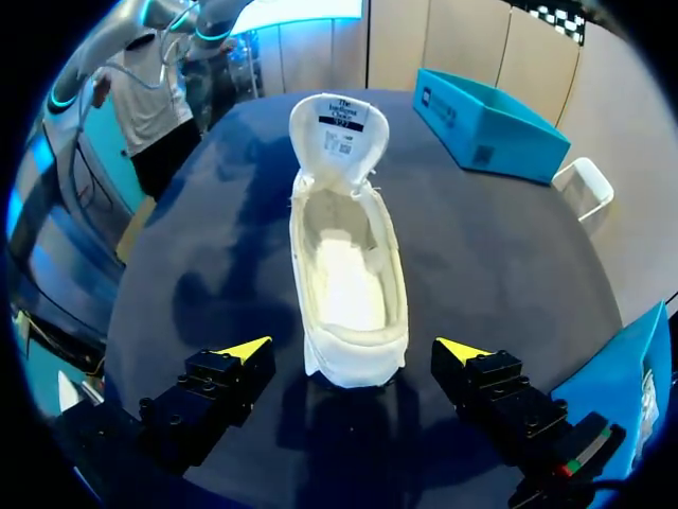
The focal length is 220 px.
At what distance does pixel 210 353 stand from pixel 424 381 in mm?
188

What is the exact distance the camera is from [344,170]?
18.8 centimetres

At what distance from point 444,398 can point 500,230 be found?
0.841 ft

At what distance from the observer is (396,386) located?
18.5cm

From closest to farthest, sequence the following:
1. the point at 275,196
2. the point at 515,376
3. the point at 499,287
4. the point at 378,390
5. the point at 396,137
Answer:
the point at 515,376, the point at 378,390, the point at 499,287, the point at 275,196, the point at 396,137

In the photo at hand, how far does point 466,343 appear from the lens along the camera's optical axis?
0.675ft

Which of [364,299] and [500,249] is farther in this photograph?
[500,249]

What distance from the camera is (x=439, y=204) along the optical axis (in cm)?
31.6

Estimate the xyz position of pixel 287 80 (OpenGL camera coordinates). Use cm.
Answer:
(-58.8, 159.0, -142.5)

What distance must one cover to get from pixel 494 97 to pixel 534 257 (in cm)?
61.2

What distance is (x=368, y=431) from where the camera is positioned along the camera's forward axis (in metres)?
0.16

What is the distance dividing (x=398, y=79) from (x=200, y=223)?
6.682ft

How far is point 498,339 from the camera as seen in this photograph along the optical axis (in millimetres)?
205

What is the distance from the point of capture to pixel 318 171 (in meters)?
0.18

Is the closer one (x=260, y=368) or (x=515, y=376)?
(x=515, y=376)

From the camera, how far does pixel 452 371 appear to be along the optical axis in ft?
0.27

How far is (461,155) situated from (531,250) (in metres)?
0.22

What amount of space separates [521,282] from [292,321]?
11.67 inches

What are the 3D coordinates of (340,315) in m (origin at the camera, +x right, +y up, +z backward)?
(-0.013, -0.050, -0.202)

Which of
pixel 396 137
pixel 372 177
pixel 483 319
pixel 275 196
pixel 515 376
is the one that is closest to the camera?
pixel 515 376

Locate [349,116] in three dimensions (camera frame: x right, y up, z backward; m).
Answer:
(-0.004, 0.107, -0.140)

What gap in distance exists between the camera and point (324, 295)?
21.0 cm
